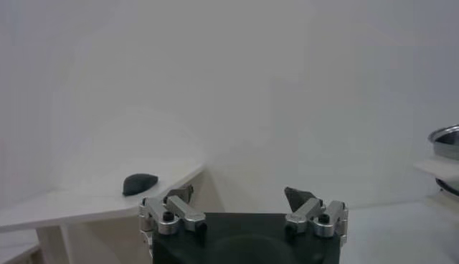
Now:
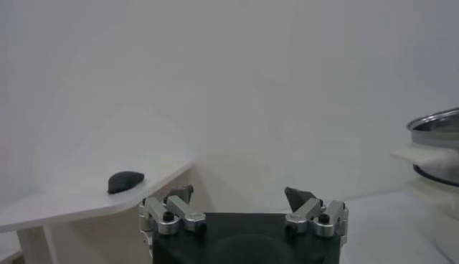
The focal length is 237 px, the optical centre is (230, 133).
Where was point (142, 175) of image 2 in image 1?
[156, 178]
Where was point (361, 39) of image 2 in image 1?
[380, 44]
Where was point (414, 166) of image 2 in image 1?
[437, 179]
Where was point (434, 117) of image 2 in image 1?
[457, 127]
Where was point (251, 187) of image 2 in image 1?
[263, 192]
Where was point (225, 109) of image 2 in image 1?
[239, 113]
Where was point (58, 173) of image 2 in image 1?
[75, 172]
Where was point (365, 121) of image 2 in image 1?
[382, 128]
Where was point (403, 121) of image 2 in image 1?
[423, 129]
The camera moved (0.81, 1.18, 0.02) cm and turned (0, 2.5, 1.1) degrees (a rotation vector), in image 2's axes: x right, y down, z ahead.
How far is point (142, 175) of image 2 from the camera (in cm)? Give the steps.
In image 1: (156, 178)
Lens distortion: small
With the camera's turn undone = (156, 178) rotated by (0, -2.5, -1.1) degrees = (145, 180)
Disparity in y = 180 − 175 = 5 px, too small to triangulate
Depth by eye ≈ 60.6 cm
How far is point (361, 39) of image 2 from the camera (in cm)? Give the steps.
In image 1: (380, 44)
Lens distortion: small
With the camera's turn undone = (380, 44) rotated by (0, -2.5, -1.1) degrees = (364, 44)
Disparity in y = 44 − 39 = 5 px, too small to triangulate
Depth by eye ≈ 61.4 cm
